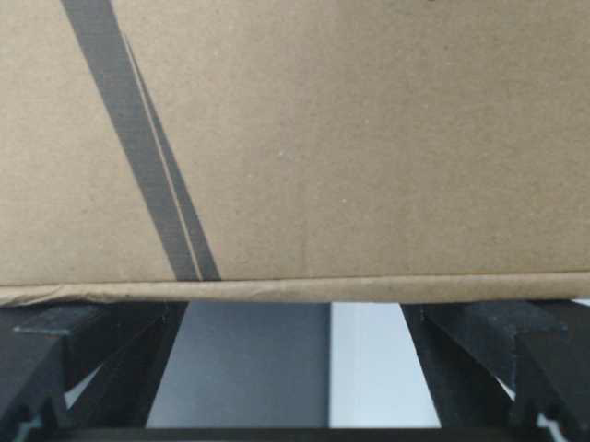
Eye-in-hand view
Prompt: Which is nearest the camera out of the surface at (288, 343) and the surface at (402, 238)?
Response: surface at (402, 238)

